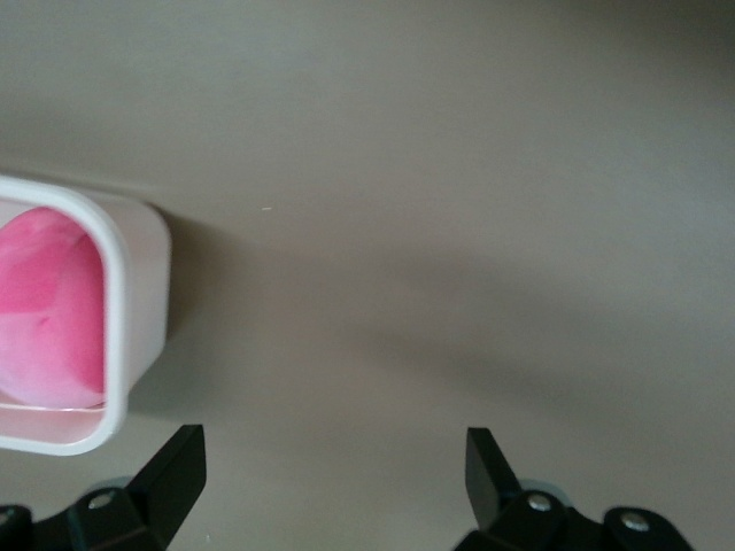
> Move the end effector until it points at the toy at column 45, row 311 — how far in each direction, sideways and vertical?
left by 0.269 m / up by 0.005 m
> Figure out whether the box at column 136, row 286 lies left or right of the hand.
left
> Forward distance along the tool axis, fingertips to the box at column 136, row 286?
0.226 m
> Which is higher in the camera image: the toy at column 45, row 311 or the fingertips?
the toy at column 45, row 311
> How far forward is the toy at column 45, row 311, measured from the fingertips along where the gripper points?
0.223 m
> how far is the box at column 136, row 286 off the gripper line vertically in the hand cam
up by 0.026 m
